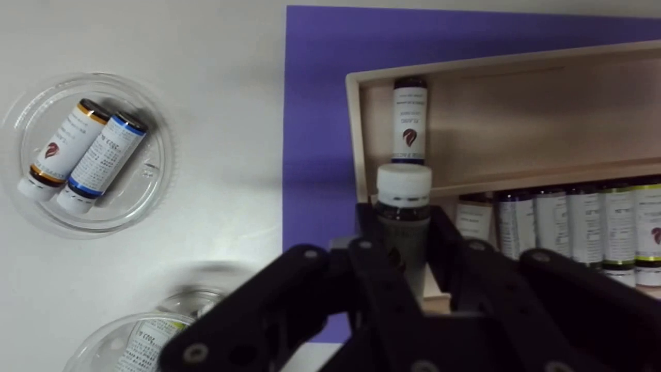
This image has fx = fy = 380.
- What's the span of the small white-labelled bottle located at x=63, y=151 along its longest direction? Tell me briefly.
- The longest visible dimension of the small white-labelled bottle located at x=63, y=151 is 8.1 cm.
